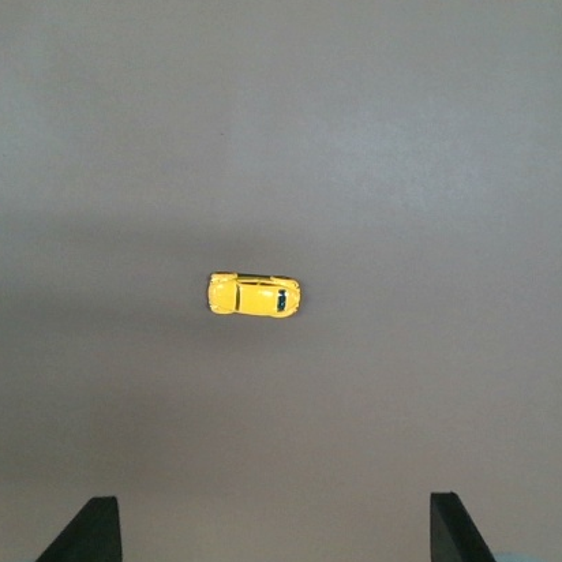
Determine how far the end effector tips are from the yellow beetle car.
43.9 cm

